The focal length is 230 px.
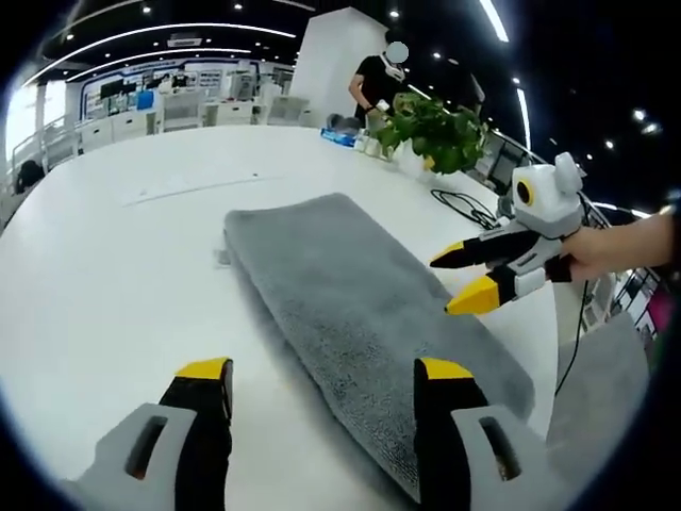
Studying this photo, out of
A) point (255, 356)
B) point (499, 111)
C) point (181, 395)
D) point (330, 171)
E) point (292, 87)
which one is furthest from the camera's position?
point (499, 111)

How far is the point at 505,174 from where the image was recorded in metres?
4.363

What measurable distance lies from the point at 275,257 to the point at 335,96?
122.05 inches

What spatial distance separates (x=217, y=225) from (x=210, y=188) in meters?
0.106

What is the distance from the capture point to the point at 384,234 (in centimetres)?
27.1

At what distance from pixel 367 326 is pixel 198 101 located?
2.835 m

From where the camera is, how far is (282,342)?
0.157 m

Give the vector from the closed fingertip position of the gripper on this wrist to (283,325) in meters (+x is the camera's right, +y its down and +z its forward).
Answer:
(-0.032, -0.005, 0.024)

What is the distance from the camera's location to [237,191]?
0.314 m

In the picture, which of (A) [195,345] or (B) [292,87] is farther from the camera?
(B) [292,87]

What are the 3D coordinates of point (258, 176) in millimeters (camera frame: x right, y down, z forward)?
(-137, -150, 375)

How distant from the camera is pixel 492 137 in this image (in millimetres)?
4322

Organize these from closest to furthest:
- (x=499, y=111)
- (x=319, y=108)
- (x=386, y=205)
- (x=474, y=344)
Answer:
1. (x=474, y=344)
2. (x=386, y=205)
3. (x=319, y=108)
4. (x=499, y=111)

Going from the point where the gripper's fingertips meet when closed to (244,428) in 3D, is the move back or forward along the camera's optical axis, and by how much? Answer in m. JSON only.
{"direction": "back", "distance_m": 0.024}

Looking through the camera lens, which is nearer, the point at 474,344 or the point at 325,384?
the point at 325,384

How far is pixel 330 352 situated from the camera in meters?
0.141

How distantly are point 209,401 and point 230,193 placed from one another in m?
0.306

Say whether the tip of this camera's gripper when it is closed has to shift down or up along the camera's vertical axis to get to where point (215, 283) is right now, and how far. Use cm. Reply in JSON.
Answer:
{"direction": "up", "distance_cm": 2.9}

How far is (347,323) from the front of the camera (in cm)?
16.4

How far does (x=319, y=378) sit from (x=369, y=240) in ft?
0.551

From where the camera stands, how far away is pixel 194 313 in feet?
0.494

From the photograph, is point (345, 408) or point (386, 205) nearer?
point (345, 408)

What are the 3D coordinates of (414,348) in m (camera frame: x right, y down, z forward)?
(0.064, 0.070, 0.160)

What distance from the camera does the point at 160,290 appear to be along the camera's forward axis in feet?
0.504

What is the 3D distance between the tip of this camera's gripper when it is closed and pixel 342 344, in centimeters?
2.7

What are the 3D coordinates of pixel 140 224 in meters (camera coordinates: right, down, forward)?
(-0.241, -0.044, 0.204)

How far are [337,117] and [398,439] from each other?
0.992m
